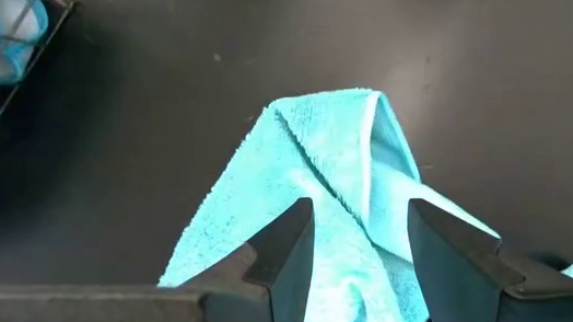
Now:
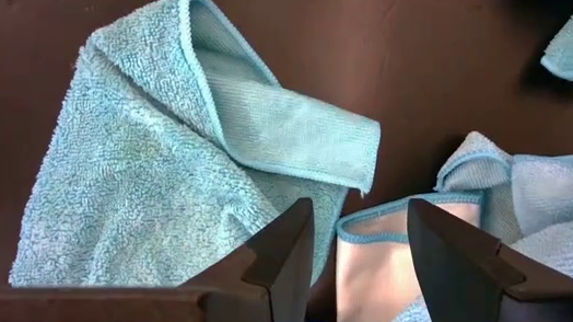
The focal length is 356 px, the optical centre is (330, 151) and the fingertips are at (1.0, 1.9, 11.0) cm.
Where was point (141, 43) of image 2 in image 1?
[323, 123]
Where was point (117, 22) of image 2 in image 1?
[304, 98]
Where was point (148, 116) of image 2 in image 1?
[308, 184]
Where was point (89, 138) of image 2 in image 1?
[252, 188]
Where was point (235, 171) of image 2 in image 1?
[371, 251]
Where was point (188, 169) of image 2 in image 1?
[327, 236]
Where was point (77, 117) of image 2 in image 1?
[246, 166]
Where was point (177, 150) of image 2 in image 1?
[325, 219]
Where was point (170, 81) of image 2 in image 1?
[337, 160]
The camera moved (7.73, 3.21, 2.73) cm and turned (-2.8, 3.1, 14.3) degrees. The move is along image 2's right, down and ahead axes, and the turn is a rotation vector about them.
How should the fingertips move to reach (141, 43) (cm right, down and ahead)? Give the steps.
Match in image 1: (323, 123)
Lens distortion: small
Without the rotation = (323, 123) rotated by (2.8, -3.1, -14.3) degrees = (295, 111)
Parallax in x = 295 - 141 = 154 px
Pixels from centre = 295 - 330 = -35 px
Depth = (focal length * move right - pixels from centre * move ahead) / parallax = (356 * 7.73 - (-35) * 2.73) / 154 = (2751.88 - (-95.55)) / 154 = 2847.43 / 154 = 18.5 cm
Right of the camera = (x - centre x) * depth / focal length = (141 - 330) * 18.5 / 356 = -9.8 cm
Down from the camera = (y - centre y) * depth / focal length = (43 - 151) * 18.5 / 356 = -5.6 cm
From the fingertips = (right, down, depth) - fingertips = (-9.8, -5.6, 18.5) - (1.0, 1.9, 11.0) = (-10.8, -7.5, 7.5) cm
Between the fingers? no
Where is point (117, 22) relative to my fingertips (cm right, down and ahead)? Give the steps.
Match in image 1: (304, 98)
Lens distortion: small
Without the rotation = (304, 98) rotated by (2.8, -3.1, -14.3) degrees = (270, 90)
Parallax in x = 270 - 117 = 153 px
Pixels from centre = 270 - 330 = -60 px
Depth = (focal length * move right - pixels from centre * move ahead) / parallax = (356 * 7.73 - (-60) * 2.73) / 153 = (2751.88 - (-163.8)) / 153 = 2915.68 / 153 = 19.1 cm
Right of the camera: about -11.6 cm
Down from the camera: about -7.0 cm
From the fingertips = (right, down, depth) - fingertips = (-11.6, -7.0, 19.1) - (1.0, 1.9, 11.0) = (-12.6, -8.9, 8.1) cm
Between the fingers? no
